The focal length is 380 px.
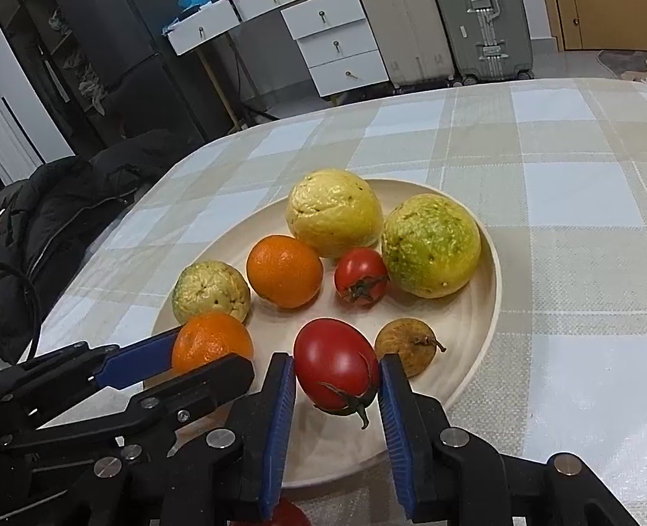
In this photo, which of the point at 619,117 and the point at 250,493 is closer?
the point at 250,493

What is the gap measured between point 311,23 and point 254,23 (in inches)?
25.25

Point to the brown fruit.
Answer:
[407,345]

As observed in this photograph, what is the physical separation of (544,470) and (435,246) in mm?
104

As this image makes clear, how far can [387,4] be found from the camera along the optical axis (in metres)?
1.261

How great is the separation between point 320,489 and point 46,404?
0.433ft

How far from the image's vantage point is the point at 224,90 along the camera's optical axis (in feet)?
6.542

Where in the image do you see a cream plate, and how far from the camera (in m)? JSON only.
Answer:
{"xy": [490, 292], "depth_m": 0.153}

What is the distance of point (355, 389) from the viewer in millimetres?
108

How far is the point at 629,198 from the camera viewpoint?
0.180m

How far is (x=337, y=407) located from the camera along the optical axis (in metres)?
0.109

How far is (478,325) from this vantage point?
0.498 ft

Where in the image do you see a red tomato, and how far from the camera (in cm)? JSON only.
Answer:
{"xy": [336, 373], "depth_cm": 10.9}

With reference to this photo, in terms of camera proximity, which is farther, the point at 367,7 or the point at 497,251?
the point at 367,7

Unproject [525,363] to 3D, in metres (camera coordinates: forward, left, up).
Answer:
(0.143, -0.087, -0.043)

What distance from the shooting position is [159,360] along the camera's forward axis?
0.174m

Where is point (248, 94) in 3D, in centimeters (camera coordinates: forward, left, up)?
(216.9, 47.3, 105.2)

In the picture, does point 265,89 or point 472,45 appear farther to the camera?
point 265,89

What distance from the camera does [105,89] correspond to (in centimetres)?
189.0

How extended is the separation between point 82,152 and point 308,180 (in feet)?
9.956
